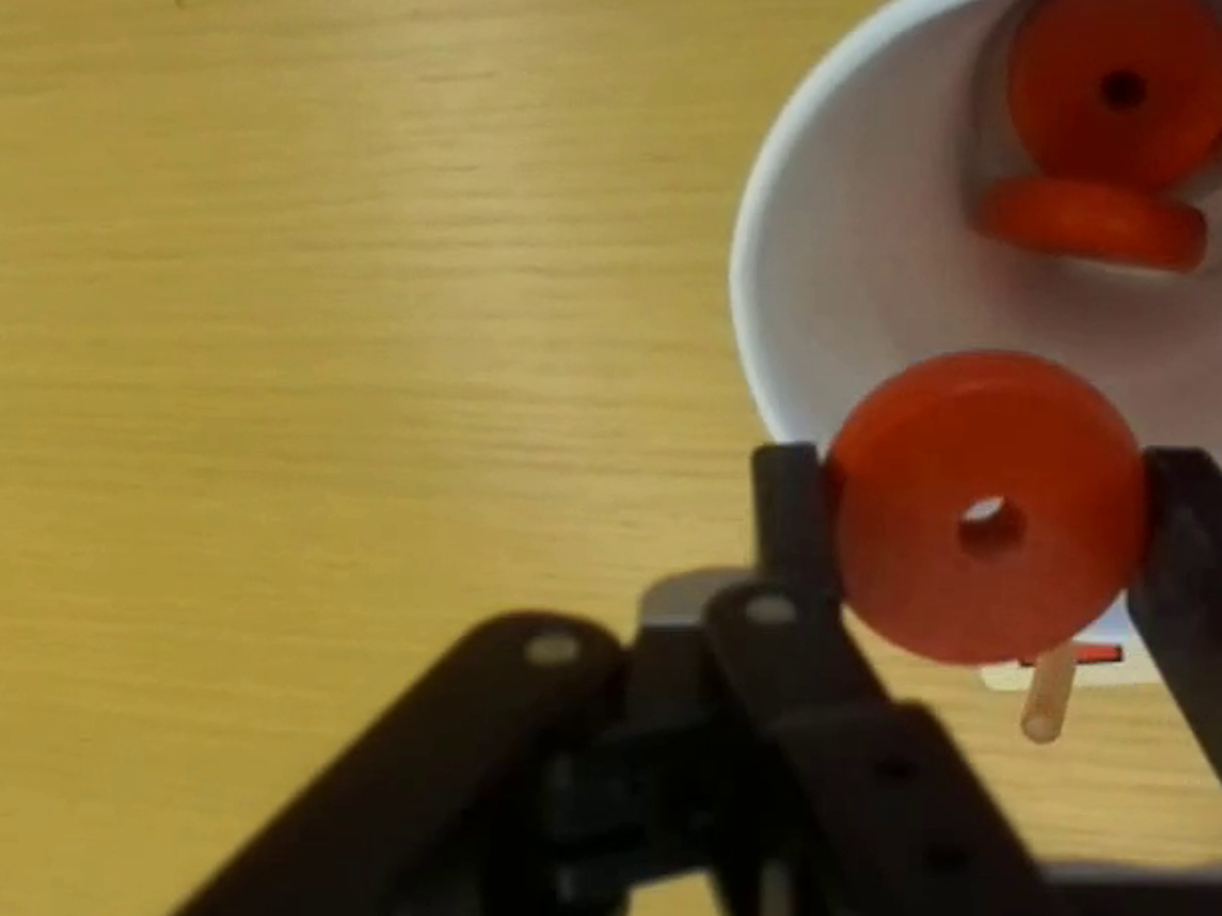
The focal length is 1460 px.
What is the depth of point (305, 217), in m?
0.336
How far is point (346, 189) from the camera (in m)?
0.329
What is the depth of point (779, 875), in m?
0.103
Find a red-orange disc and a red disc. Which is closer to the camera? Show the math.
Red-orange disc: at (984, 450), depth ≈ 16.2 cm
Red disc: at (1056, 217), depth ≈ 23.2 cm
Comparison: 16.2 < 23.2
Closer to the camera: red-orange disc
